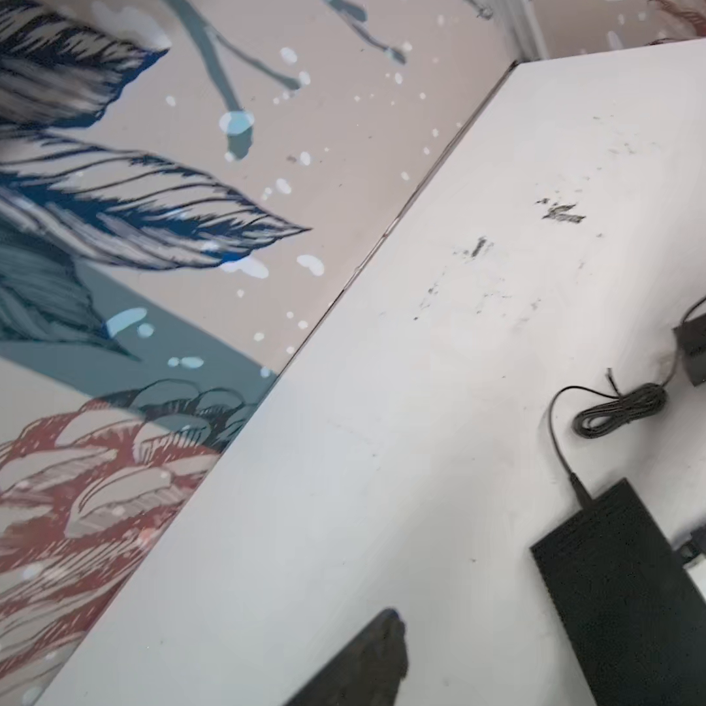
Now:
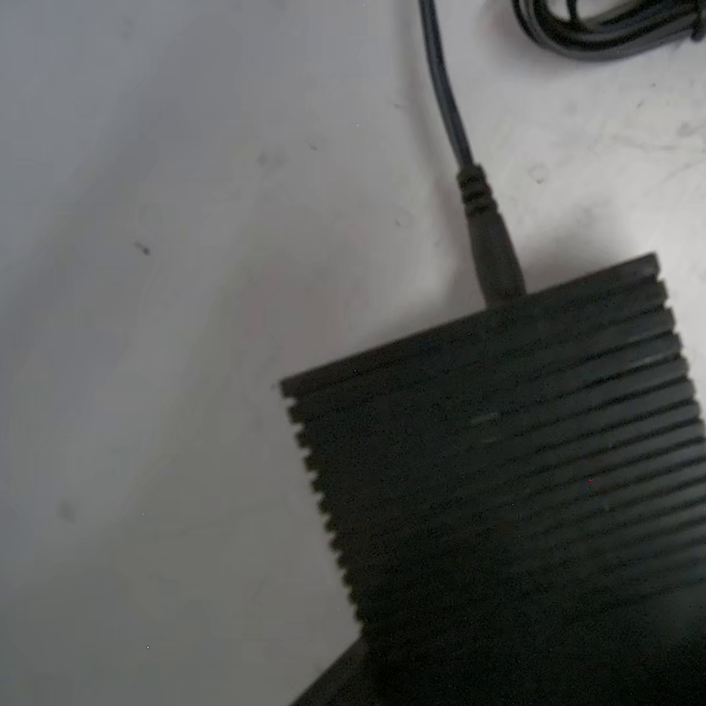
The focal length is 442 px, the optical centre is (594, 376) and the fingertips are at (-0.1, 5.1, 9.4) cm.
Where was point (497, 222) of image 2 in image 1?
[580, 485]
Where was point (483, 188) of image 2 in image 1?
[575, 477]
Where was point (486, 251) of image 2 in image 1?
[580, 500]
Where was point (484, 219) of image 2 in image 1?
[577, 485]
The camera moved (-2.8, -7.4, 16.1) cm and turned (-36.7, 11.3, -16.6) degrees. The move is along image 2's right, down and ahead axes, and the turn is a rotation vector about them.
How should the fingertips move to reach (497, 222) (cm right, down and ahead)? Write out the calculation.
In image 1: (580, 485)
Lens distortion: small, but non-square pixels can throw off triangulation
Depth by eye ≈ 8.5 cm
Right of the camera ≈ -1.9 cm
Down from the camera ≈ -2.8 cm
Offset = (right, down, depth) − fingertips = (-1.9, -2.8, 8.5) − (-0.1, 5.1, 9.4) = (-1.8, -7.9, -0.9) cm
Between the fingers? no
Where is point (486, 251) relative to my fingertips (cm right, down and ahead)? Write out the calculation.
In image 1: (580, 500)
Lens distortion: small, but non-square pixels can throw off triangulation
Depth by eye ≈ 8.3 cm
Right of the camera ≈ -2.0 cm
Down from the camera ≈ -2.2 cm
Offset = (right, down, depth) − fingertips = (-2.0, -2.2, 8.3) − (-0.1, 5.1, 9.4) = (-1.9, -7.3, -1.1) cm
Between the fingers? no
